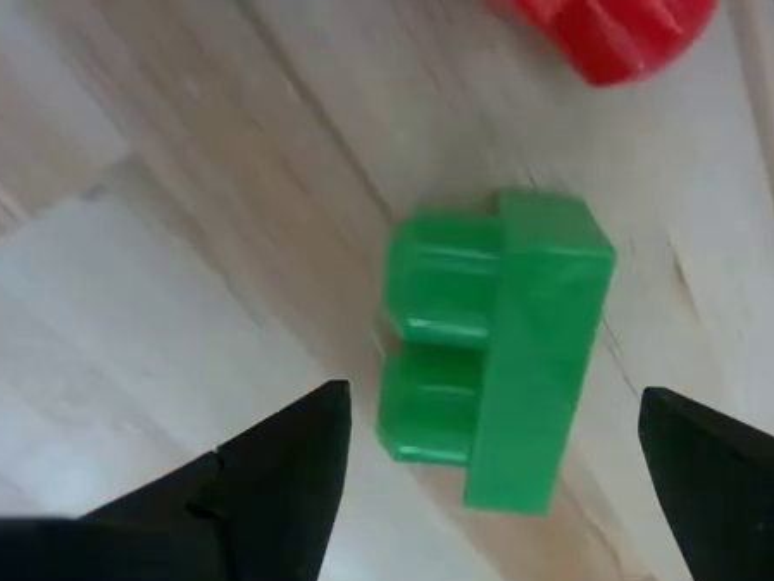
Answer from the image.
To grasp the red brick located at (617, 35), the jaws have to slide right.
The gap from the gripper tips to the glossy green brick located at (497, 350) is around 1.4 centimetres.
